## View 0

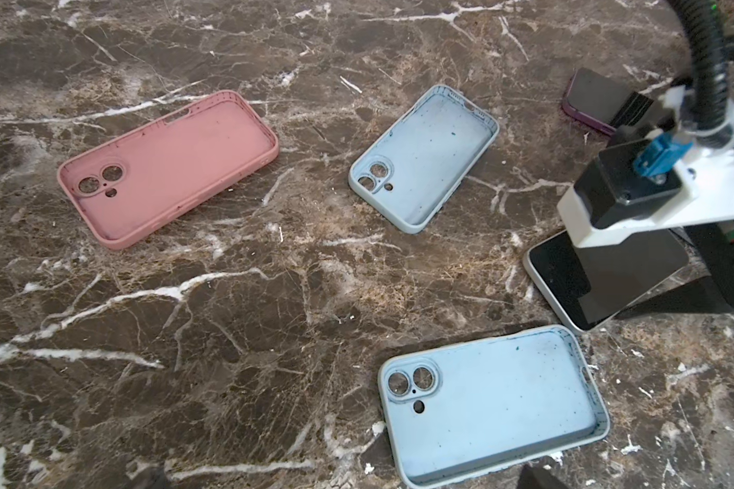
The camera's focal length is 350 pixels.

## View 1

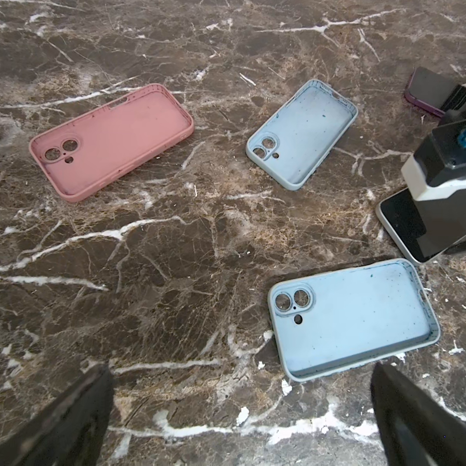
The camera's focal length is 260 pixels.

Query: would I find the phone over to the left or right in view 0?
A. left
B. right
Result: B
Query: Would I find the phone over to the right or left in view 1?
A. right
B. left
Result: A
